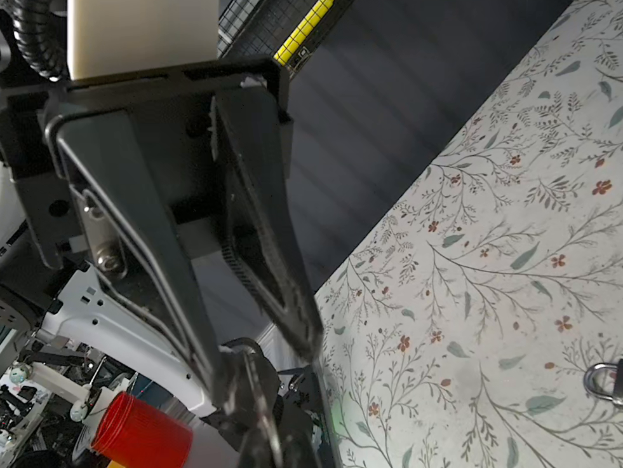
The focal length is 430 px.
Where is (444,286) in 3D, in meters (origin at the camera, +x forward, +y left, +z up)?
(0.515, -0.153, -0.055)

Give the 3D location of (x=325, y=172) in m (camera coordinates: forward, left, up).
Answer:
(0.741, -0.021, 0.102)

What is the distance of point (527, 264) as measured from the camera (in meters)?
0.44

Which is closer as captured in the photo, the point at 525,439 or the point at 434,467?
the point at 525,439

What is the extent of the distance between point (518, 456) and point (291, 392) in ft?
1.12

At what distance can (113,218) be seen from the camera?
110 mm

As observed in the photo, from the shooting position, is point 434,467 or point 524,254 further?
point 524,254

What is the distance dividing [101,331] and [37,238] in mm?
299

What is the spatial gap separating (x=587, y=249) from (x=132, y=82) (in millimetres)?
407

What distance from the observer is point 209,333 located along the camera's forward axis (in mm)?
102

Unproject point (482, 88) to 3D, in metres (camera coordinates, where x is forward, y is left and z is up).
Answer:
(0.722, -0.282, 0.228)

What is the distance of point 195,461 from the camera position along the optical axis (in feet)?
2.49

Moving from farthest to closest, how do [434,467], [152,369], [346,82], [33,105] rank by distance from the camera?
[346,82]
[152,369]
[434,467]
[33,105]

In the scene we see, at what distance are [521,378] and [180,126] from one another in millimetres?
359

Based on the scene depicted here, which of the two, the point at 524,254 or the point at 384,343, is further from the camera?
the point at 384,343

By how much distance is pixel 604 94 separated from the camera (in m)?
0.49

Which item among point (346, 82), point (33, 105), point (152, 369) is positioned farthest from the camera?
point (346, 82)

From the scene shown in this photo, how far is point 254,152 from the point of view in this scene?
0.424 feet

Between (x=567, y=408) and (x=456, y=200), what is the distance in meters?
0.30

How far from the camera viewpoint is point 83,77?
0.438ft

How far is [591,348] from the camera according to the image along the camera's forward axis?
0.35 metres

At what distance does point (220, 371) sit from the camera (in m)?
0.10

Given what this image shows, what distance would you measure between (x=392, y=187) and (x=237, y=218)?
64.2 centimetres
